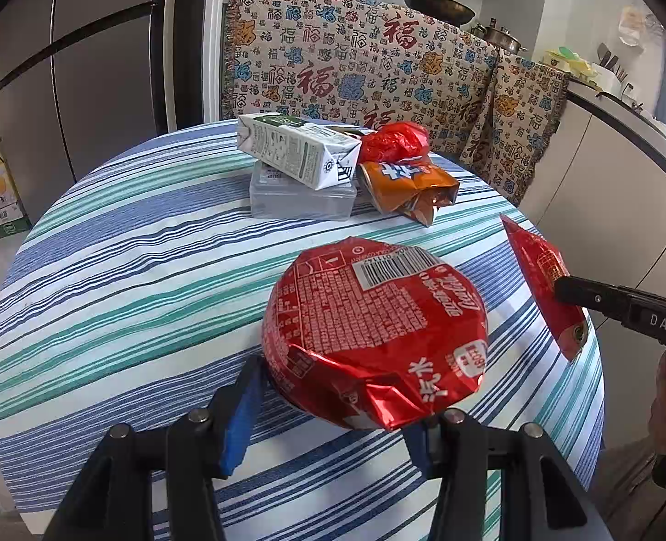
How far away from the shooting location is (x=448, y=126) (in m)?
0.940

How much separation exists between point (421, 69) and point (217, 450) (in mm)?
1076

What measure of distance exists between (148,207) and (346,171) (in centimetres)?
19.2

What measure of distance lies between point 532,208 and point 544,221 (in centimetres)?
7.5

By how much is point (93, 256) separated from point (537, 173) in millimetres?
1135

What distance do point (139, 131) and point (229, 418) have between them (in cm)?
100.8

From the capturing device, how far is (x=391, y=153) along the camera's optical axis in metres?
0.251

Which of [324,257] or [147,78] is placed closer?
[324,257]

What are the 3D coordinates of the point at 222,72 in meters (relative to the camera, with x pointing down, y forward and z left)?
(-0.627, 0.668, 0.338)

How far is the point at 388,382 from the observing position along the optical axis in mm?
71

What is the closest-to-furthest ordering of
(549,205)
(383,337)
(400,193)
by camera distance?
(383,337) < (400,193) < (549,205)

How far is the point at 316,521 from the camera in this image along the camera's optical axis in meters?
0.090

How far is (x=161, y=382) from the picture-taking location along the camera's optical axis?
12.4 centimetres

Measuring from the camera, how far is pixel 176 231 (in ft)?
0.686

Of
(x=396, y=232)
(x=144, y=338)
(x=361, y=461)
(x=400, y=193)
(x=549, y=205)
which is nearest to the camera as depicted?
(x=361, y=461)

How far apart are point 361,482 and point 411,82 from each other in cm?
105.7

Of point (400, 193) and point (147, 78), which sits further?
point (147, 78)

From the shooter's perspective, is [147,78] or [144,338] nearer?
[144,338]

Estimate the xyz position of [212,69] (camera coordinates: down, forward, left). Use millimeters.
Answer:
(-609, 625, 353)

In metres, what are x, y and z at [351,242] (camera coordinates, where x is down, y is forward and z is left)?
(-0.014, 0.135, -0.009)

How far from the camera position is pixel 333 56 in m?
0.698

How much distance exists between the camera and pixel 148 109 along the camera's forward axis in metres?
0.647

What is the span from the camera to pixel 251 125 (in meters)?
0.232
